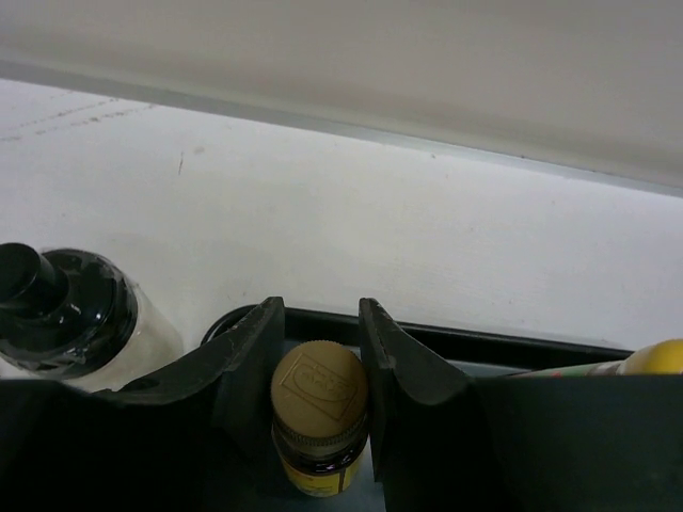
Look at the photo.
[request] Where along the depth axis is the point at column 196, row 93, counting from the camera? Roughly is fine.
[reply] 41 centimeters
[request] Is the point at column 313, row 412 nearer the camera than the point at column 526, row 82, or is it the reverse?
[reply] The point at column 313, row 412
[request] Compute the depth of the point at column 556, row 125 in camera coordinates. Roughly is fine.
[reply] 38 centimeters
[request] I need the depth offset of the point at column 571, row 32 relative to the point at column 61, row 348, please. Roughly is fine.
[reply] 12 centimeters
[request] How far is it from the point at column 571, row 32 over to the point at column 556, row 125? Roughly is fine.
[reply] 10 centimeters
[request] How far does the point at column 680, row 187 lie from the point of view of this shot? Roughly is fine.
[reply] 41 centimeters
